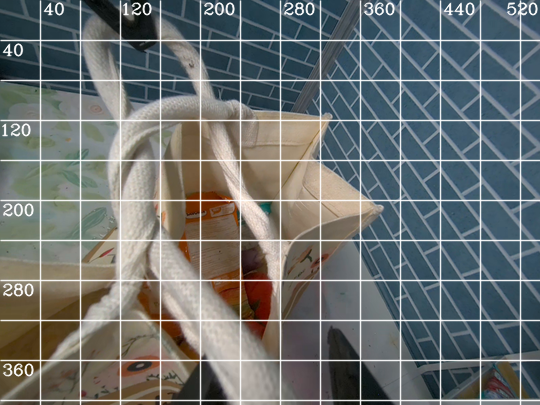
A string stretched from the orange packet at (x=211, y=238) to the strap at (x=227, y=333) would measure 18.1cm.
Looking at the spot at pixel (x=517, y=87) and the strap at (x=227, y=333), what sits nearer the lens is the strap at (x=227, y=333).
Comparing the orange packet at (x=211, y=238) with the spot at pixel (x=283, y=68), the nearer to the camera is the orange packet at (x=211, y=238).
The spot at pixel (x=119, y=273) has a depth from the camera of 9.8cm.
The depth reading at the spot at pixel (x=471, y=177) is 42.4cm.
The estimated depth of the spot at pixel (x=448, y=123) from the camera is 45.3cm.
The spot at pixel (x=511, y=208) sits 37.8cm from the camera.
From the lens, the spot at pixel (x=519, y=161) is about 36.9cm away.
